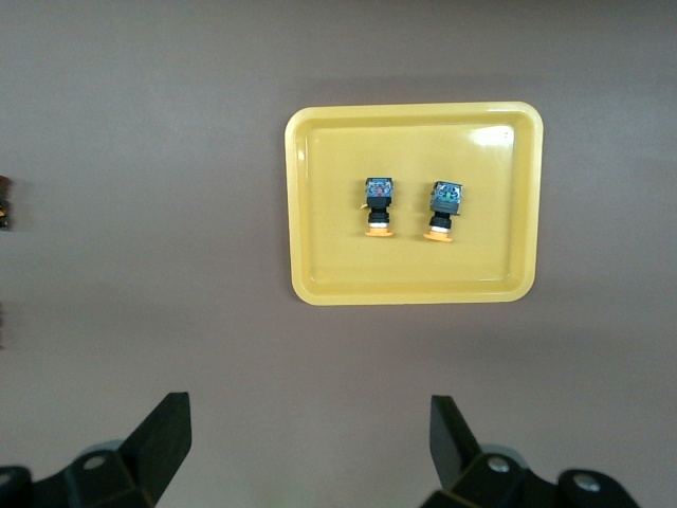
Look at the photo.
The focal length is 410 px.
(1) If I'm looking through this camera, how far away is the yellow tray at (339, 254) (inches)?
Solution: 23.0 inches.
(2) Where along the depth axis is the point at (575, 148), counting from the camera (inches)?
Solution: 21.5 inches.
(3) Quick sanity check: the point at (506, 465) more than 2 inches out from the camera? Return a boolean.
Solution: True
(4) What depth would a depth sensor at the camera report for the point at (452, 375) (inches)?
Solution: 23.9 inches.
